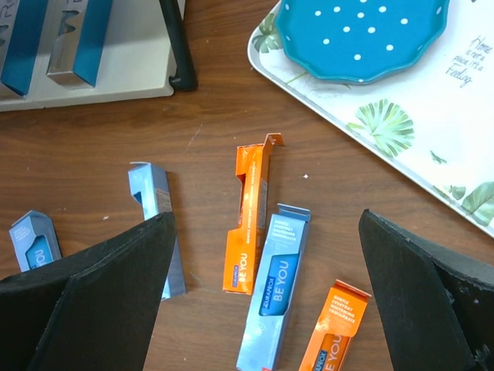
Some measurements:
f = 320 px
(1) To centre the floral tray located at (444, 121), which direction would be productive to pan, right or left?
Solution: Right.
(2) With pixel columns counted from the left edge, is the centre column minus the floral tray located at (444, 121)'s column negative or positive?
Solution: Negative.
